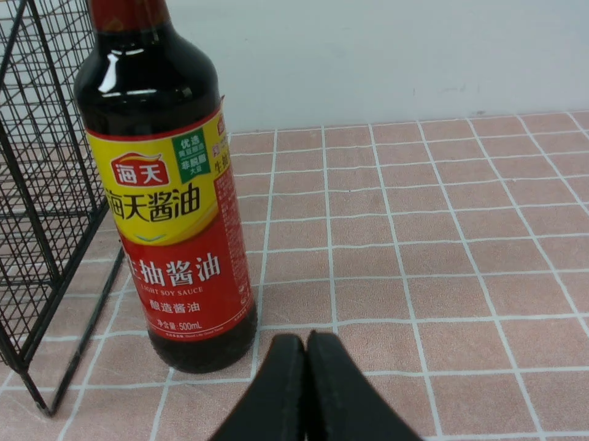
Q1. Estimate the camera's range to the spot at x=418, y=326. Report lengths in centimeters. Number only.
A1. 34.0

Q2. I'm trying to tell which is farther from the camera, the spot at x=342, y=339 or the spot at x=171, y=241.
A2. spot at x=342, y=339

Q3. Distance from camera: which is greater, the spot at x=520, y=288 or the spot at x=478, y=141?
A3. spot at x=478, y=141

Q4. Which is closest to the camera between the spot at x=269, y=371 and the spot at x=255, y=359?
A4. spot at x=269, y=371

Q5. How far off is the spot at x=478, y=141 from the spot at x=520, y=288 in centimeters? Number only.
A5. 22.1

